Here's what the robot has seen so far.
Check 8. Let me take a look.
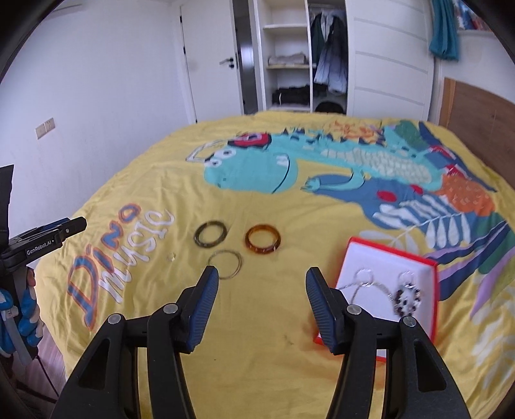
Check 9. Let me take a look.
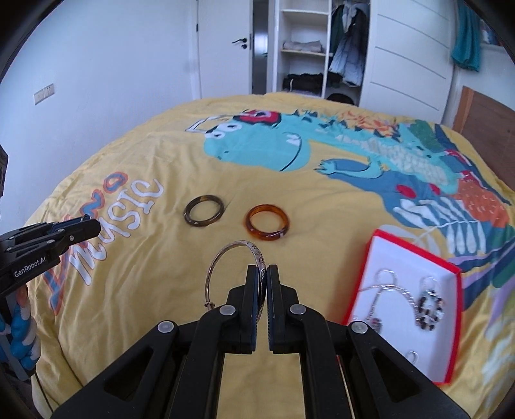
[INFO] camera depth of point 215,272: 275 mm
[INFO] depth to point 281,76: 1307 mm
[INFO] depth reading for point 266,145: 536 mm
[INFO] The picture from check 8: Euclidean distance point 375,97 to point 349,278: 1478 mm
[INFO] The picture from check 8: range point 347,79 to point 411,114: 590 mm
